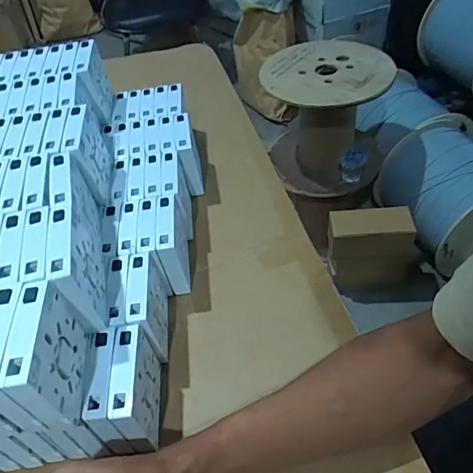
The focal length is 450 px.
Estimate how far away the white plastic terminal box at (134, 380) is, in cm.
41.6
